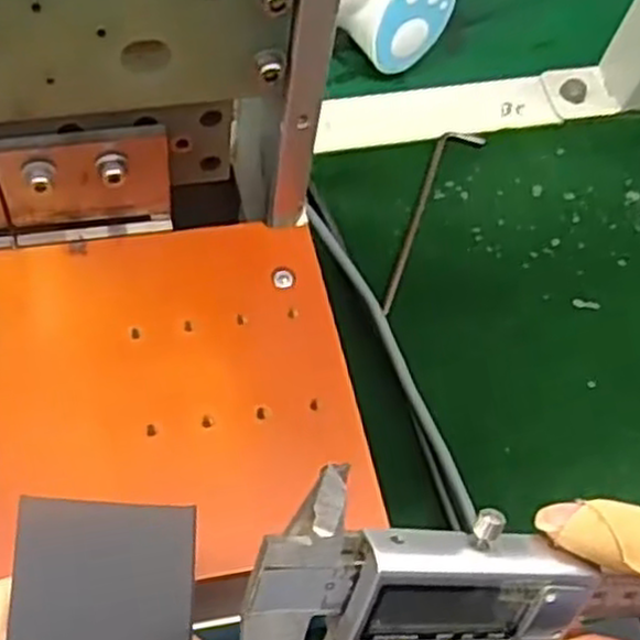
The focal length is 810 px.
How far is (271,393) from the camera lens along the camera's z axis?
0.294 metres

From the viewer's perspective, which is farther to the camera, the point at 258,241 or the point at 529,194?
the point at 529,194

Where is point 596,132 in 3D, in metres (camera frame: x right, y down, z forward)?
(0.171, -0.112, 0.544)

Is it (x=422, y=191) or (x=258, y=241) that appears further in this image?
(x=422, y=191)

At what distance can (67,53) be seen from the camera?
0.250 metres

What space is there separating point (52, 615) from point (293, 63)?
18.4 cm

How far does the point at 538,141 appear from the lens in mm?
534

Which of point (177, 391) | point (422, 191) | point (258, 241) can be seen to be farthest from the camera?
point (422, 191)

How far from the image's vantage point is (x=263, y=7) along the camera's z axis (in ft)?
0.832

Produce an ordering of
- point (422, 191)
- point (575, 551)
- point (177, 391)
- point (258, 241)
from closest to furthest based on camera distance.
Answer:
1. point (575, 551)
2. point (177, 391)
3. point (258, 241)
4. point (422, 191)

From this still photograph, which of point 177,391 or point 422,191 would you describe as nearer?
point 177,391

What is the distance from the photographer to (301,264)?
1.065 feet

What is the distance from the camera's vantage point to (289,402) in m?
0.293

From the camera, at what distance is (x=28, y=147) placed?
0.933 ft

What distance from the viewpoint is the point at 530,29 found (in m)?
0.594

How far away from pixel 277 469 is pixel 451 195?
271mm

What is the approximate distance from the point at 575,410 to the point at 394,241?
13.7cm

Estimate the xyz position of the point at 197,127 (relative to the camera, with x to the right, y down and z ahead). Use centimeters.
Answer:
(-4.4, -6.6, 30.0)

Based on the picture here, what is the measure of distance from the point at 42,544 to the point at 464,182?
0.374 m

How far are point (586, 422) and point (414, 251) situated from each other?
13.3cm

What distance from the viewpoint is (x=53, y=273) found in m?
0.306

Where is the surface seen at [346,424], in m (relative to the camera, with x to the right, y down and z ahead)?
(0.009, 0.039, 0.290)

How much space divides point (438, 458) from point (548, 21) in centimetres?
34.9
